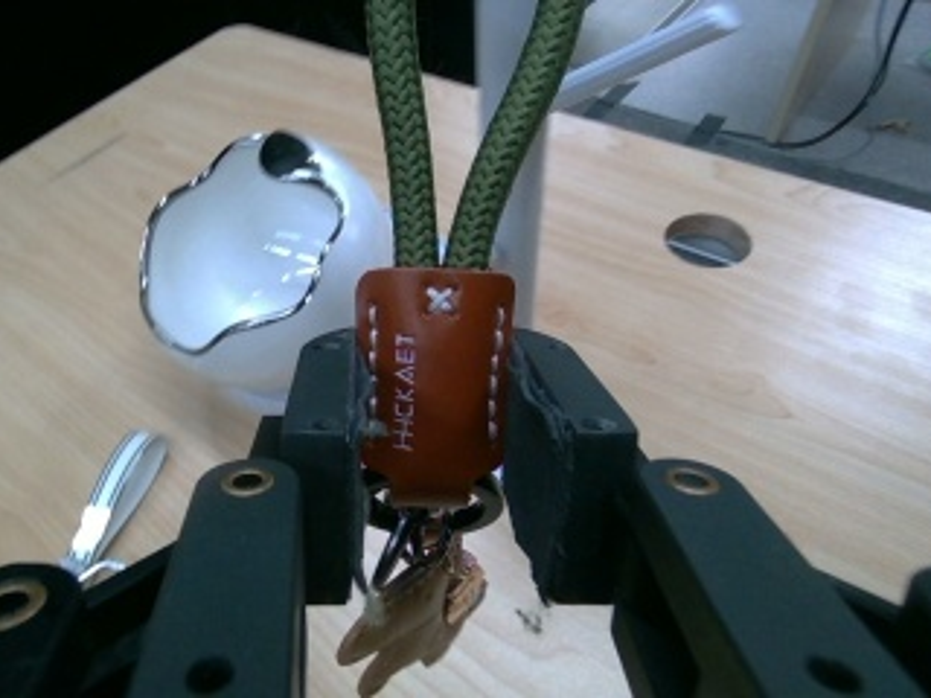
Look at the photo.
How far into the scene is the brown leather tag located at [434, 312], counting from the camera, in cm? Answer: That's 8.8 centimeters.
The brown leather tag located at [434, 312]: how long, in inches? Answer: I'd say 1.4 inches.
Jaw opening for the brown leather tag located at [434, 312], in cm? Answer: Maybe 1.9 centimeters.
